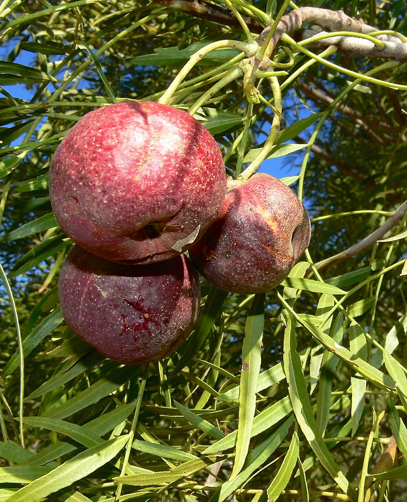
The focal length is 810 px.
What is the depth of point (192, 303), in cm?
19.6
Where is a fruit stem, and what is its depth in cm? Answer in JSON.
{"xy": [271, 134], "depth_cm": 19.4}
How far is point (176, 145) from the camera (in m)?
0.165
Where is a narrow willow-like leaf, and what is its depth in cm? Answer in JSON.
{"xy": [249, 379], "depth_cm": 19.1}
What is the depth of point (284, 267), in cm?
19.1
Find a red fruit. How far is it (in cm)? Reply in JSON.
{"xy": [136, 181], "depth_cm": 16.1}
